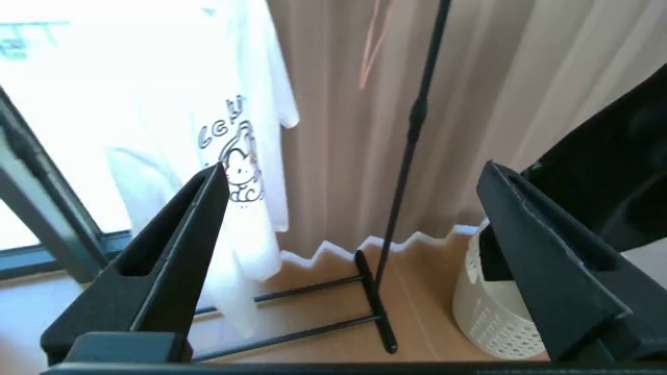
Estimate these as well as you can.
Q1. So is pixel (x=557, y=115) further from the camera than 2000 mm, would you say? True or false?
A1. False.

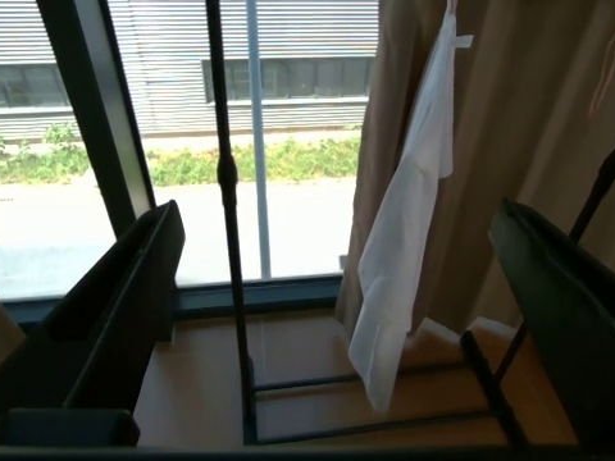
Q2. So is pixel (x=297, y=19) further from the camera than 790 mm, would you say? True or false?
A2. True.

